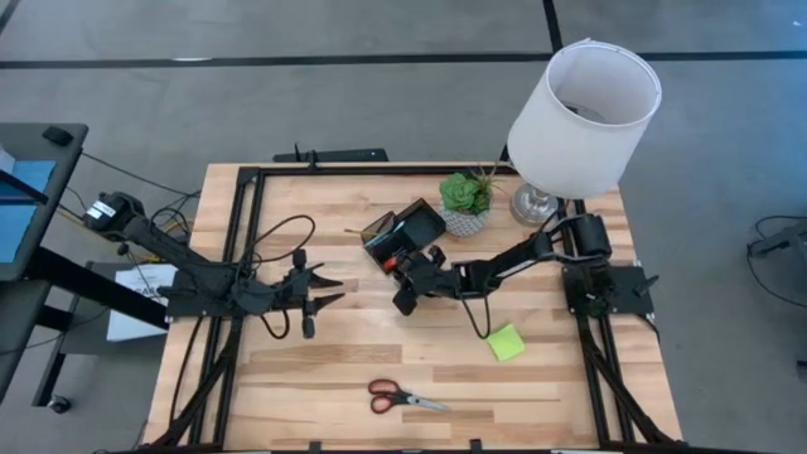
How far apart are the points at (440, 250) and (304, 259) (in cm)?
33.9
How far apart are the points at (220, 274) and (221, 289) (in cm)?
3.0
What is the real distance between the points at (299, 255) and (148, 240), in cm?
27.8
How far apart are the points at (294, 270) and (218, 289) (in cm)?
15.1
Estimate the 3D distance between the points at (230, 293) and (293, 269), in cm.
12.7
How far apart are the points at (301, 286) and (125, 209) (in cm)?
36.4
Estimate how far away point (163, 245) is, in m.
0.745
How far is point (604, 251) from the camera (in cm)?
69.1
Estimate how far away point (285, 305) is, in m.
0.822
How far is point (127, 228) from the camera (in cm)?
72.1
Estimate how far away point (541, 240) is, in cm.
72.1
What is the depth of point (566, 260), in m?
0.708
